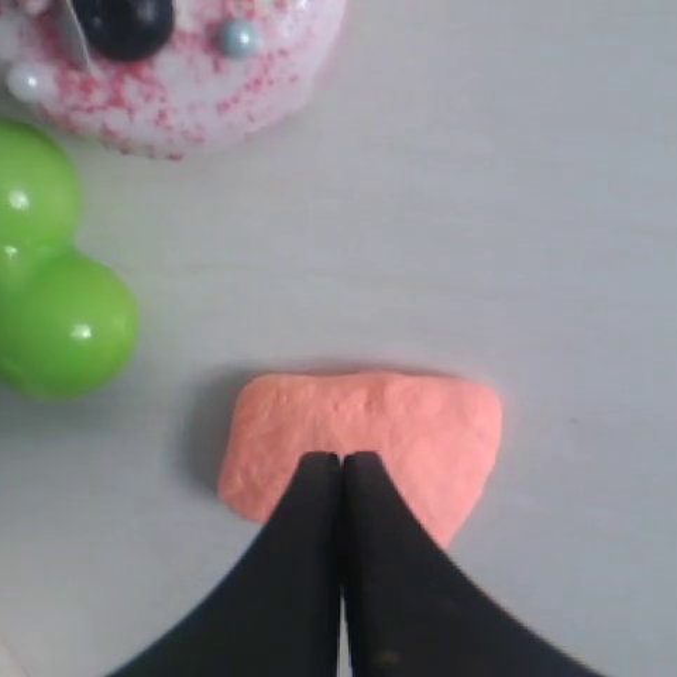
Operator: With the pink-and-white doughnut toy at [155, 64] as the goal, is the required motion of the green bone toy at [6, 270] to the left or to the right in the image?
Robot: Right.
Operator: Starting from the pink-and-white doughnut toy at [155, 64], which way in the image do you go to reach the green bone toy at [6, 270]: up or down?
Robot: Down.
